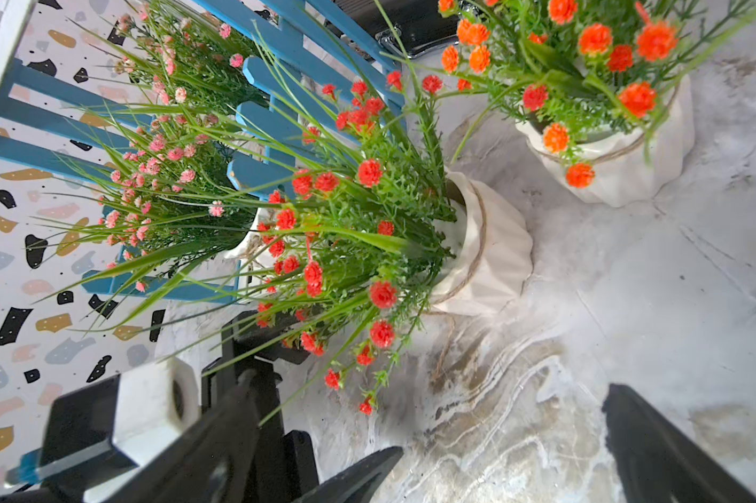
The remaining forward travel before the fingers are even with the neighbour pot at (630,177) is 12.4 centimetres.
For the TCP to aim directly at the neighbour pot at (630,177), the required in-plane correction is 10.9 centimetres right and 0.9 centimetres up.
